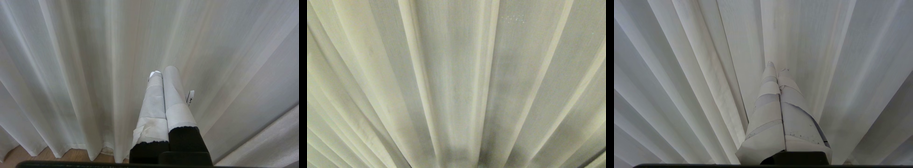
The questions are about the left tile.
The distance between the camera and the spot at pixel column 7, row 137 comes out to 88.4cm.
